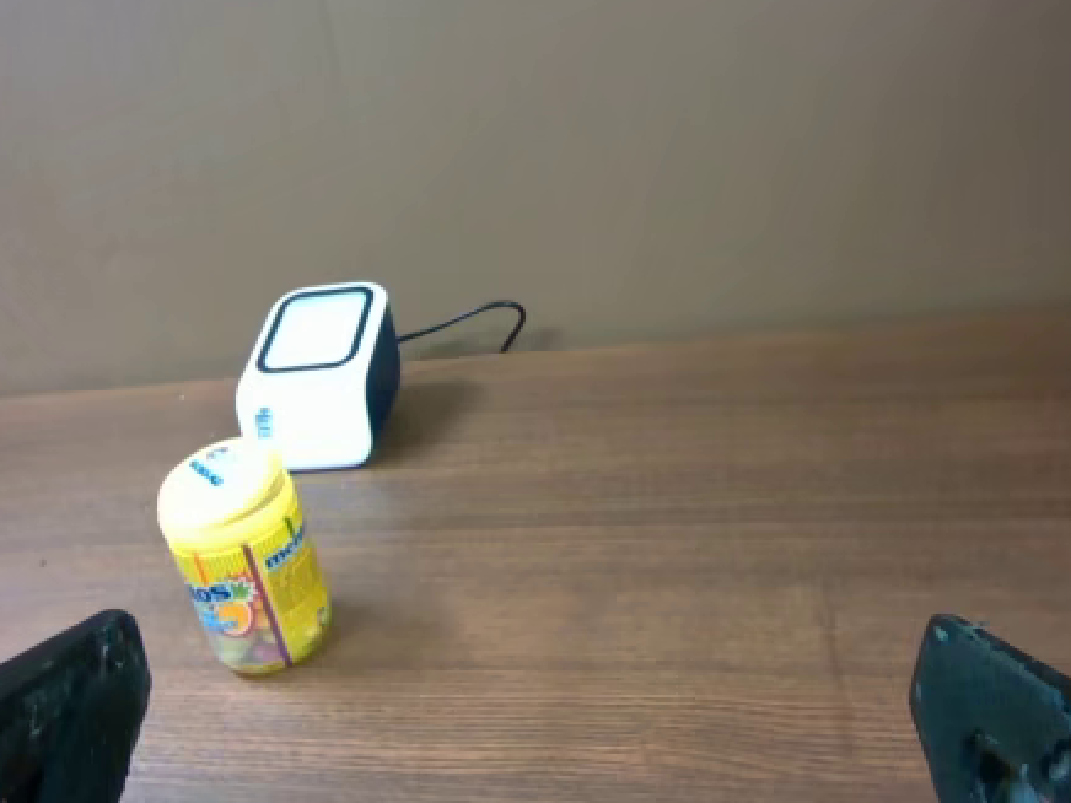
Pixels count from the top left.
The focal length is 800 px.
Question: Give your best guess for how wide the can at pixel (229,512) is. Report lengths in cm. Digits only.
Answer: 5.2

